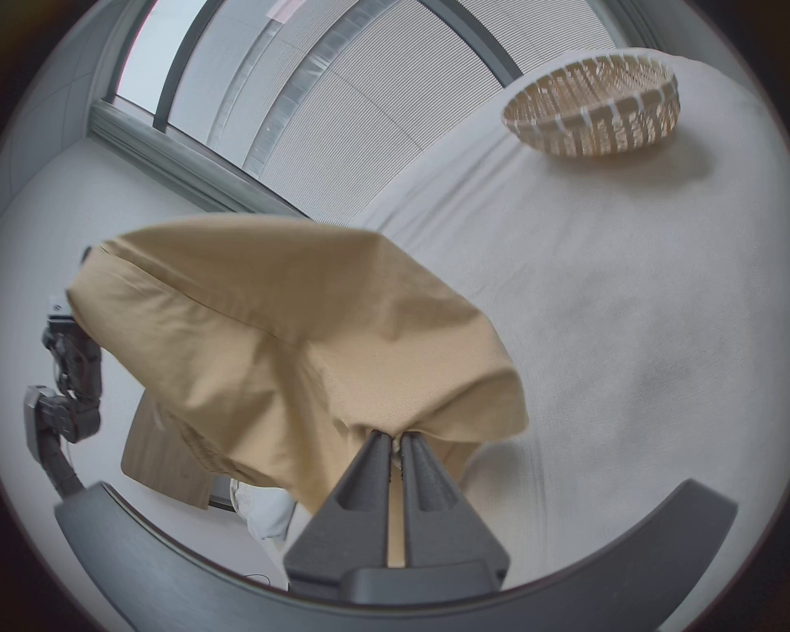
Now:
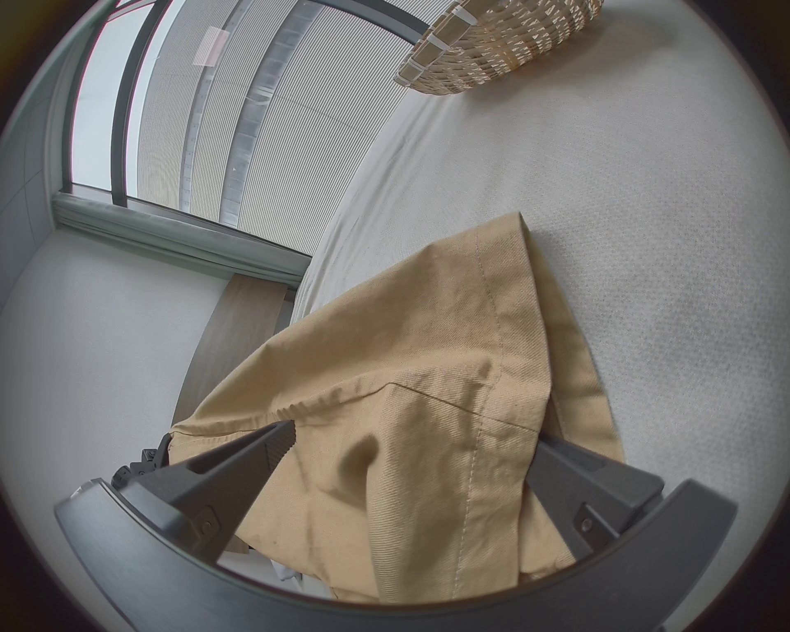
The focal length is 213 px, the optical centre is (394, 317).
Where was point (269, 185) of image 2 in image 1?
[300, 155]
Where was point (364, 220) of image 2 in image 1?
[419, 218]
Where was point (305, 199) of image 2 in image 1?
[332, 179]
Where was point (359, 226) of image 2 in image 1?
[412, 221]
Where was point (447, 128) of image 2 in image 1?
[522, 171]
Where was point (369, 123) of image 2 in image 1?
[414, 125]
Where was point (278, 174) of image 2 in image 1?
[312, 147]
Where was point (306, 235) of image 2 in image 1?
[321, 213]
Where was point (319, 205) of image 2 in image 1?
[343, 188]
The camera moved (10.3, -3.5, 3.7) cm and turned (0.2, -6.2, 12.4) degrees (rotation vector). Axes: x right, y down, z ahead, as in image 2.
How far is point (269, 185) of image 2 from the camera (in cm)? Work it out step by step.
In image 1: (300, 155)
Lens distortion: too large to triangulate
Depth ~ 96.2 cm
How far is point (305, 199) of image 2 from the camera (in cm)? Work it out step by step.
In image 1: (332, 179)
Lens distortion: too large to triangulate
Depth ~ 106.2 cm
